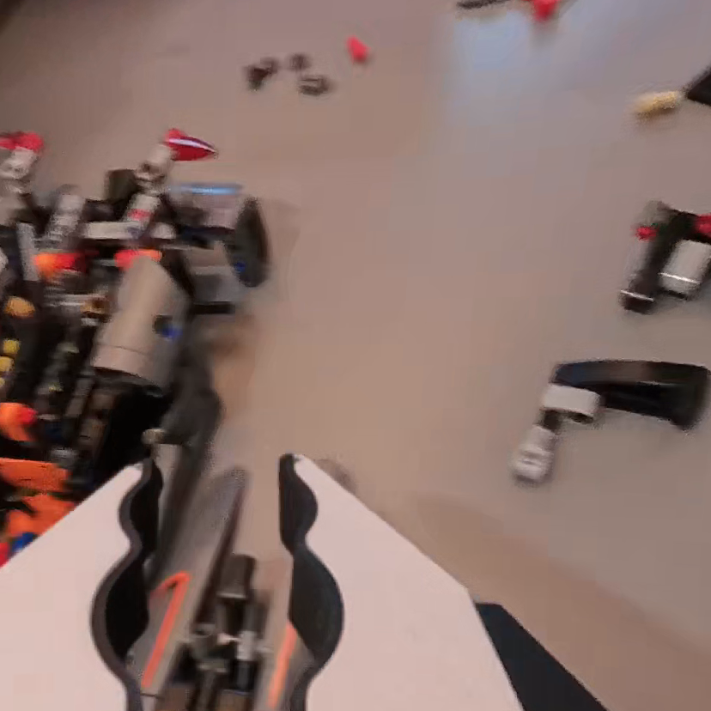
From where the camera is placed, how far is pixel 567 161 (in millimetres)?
296

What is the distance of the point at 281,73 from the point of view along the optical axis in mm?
373

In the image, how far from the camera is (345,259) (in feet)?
0.94

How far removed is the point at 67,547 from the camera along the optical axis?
0.309ft

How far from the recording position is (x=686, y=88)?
0.990 ft

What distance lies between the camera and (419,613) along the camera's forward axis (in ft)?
0.29
